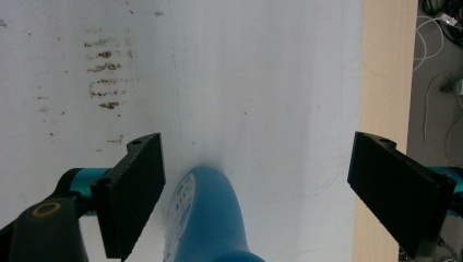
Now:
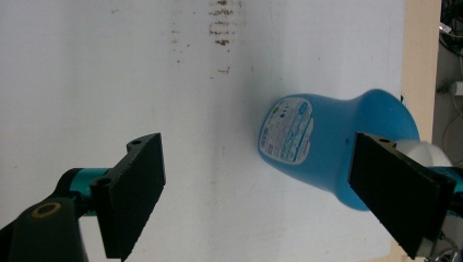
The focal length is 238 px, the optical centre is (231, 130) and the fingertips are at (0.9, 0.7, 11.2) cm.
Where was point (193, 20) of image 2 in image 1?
[66, 81]
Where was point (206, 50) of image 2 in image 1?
[89, 117]
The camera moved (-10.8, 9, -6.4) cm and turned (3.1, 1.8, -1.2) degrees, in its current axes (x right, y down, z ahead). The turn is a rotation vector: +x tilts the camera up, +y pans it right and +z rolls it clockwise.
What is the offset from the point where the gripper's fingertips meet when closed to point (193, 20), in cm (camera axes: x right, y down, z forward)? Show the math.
Same point in image 1: (66, 81)
Lens distortion: small
Corrected for the turn = (66, 81) rotated by (-3.1, -1.8, 1.2) degrees = (57, 90)
Parallax in x = 57 − 193 = -136 px
Pixels from centre = 57 − 231 = -174 px
Depth = (focal length × move right − pixels from centre × move ahead) / parallax = (238 × (-10.8) − (-174) × (-6.4)) / (-136) = (-2570.4 − 1113.6) / (-136) = -3684 / (-136) = 27.1 cm
Right of the camera ≈ -4.3 cm
Down from the camera ≈ -12.7 cm
From the fingertips = (right, down, depth) − fingertips = (-4.3, -12.7, 27.1) − (0.9, 0.7, 11.2) = (-5.2, -13.4, 15.9) cm
Between the fingers? no
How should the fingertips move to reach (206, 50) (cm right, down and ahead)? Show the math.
Same point in image 1: (89, 117)
Lens distortion: small
Corrected for the turn = (89, 117) rotated by (-3.1, -1.8, 1.2) degrees = (79, 127)
Parallax in x = 79 − 206 = -127 px
Pixels from centre = 79 − 231 = -152 px
Depth = (focal length × move right − pixels from centre × move ahead) / parallax = (238 × (-10.8) − (-152) × (-6.4)) / (-127) = (-2570.4 − 972.8) / (-127) = -3543.2 / (-127) = 27.9 cm
Right of the camera = (x − centre x) × depth / focal length = (206 − 231) × 27.9 / 238 = -2.9 cm
Down from the camera = (y − centre y) × depth / focal length = (50 − 130) × 27.9 / 238 = -9.4 cm
From the fingertips = (right, down, depth) − fingertips = (-2.9, -9.4, 27.9) − (0.9, 0.7, 11.2) = (-3.8, -10.1, 16.7) cm
Between the fingers? no
